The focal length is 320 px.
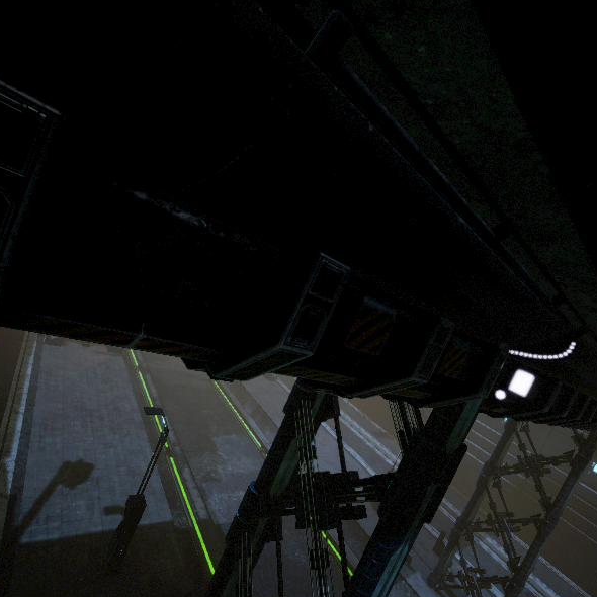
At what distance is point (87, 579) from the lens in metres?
9.81

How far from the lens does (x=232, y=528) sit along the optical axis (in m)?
6.64

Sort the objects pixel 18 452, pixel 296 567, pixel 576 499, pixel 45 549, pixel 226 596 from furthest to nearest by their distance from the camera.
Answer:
pixel 576 499 → pixel 296 567 → pixel 18 452 → pixel 45 549 → pixel 226 596

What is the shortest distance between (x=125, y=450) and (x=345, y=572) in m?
13.7

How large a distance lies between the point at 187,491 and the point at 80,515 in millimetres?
4699

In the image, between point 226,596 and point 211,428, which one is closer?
point 226,596

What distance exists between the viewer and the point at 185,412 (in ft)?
75.7

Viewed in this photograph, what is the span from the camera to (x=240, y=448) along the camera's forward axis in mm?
21687

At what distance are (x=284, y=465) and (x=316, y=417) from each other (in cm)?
118

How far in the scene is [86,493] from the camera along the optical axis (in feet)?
41.1

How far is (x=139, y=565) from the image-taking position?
10844mm

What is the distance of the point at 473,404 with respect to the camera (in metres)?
4.66

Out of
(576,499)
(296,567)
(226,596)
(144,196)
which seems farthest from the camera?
(576,499)

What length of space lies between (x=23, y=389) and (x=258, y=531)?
16.5 metres

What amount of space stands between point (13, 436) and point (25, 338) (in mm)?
10302

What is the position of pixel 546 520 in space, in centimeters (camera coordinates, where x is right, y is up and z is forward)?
(1008, -904, 1325)

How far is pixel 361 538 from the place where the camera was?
679 inches

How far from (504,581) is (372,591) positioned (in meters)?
14.2

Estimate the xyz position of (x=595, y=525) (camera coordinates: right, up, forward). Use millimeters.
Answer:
(19400, -14871, 21358)

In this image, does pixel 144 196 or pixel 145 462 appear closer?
pixel 144 196

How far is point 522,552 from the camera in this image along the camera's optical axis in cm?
2217

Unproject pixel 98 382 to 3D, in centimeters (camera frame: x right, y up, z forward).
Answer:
(-1242, -526, 1996)
